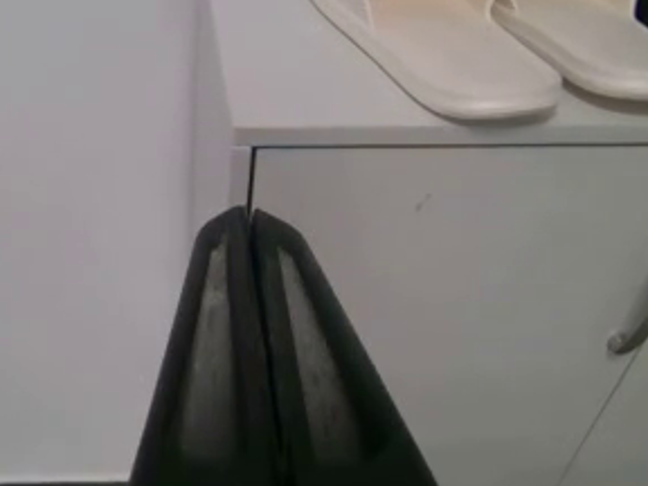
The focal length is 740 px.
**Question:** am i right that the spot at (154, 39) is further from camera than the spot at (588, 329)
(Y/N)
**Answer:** Y

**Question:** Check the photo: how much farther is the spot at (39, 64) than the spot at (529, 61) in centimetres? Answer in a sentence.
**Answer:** Behind the spot at (529, 61), at a greater camera distance, sits the spot at (39, 64), by 20.9 cm.

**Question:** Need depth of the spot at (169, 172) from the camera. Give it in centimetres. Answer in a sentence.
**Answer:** From the viewpoint of this photo, the spot at (169, 172) is 71.9 cm away.

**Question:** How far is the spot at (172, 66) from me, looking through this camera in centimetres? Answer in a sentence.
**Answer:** From the viewpoint of this photo, the spot at (172, 66) is 65.6 cm away.

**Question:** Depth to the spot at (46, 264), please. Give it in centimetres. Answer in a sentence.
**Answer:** The spot at (46, 264) sits 75.0 cm from the camera.

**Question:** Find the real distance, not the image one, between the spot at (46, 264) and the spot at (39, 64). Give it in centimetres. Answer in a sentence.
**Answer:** The spot at (39, 64) lies at a distance from the spot at (46, 264) of about 22.4 cm.

